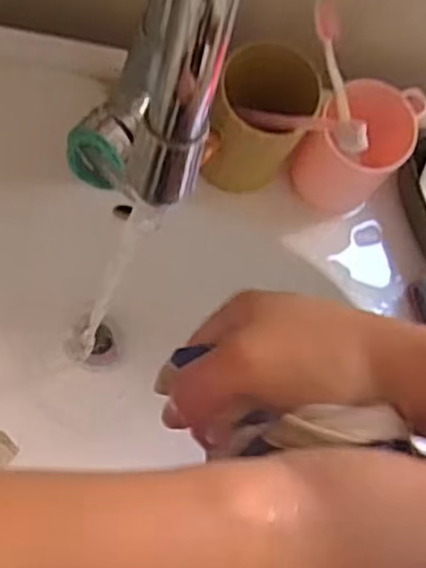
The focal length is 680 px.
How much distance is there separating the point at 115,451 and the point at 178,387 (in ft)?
1.418

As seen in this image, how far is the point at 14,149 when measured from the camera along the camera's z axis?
668 mm

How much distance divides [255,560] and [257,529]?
0.037 feet

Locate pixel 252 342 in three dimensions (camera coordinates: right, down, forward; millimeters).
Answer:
(16, 25, 286)

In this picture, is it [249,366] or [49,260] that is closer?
[249,366]

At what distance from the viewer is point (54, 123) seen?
2.231 ft

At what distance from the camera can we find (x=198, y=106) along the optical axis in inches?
11.40

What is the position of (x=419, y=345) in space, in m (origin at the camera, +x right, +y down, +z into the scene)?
(0.078, 0.026, 0.282)

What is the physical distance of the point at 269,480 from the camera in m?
0.240

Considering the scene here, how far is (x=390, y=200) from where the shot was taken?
0.675m

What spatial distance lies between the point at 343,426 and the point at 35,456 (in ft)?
1.545

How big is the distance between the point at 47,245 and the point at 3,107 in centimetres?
12.8

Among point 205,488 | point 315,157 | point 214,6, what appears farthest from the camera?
point 315,157

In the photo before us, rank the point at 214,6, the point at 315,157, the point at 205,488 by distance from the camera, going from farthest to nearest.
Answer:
the point at 315,157, the point at 214,6, the point at 205,488

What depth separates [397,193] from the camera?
2.207 ft

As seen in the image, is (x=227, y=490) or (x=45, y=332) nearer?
(x=227, y=490)

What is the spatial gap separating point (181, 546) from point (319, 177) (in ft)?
1.588

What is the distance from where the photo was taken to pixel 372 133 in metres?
0.638

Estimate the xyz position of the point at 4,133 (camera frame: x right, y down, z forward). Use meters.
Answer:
(-0.195, -0.138, 0.662)

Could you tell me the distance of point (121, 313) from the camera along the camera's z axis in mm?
710

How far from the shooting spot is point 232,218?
0.697 metres

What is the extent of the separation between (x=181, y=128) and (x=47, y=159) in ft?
1.368
